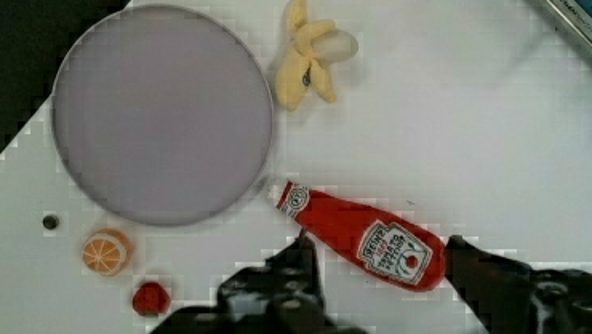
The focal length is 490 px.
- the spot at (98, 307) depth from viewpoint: 56 cm
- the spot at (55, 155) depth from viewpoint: 56 cm
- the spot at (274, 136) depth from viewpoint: 57 cm
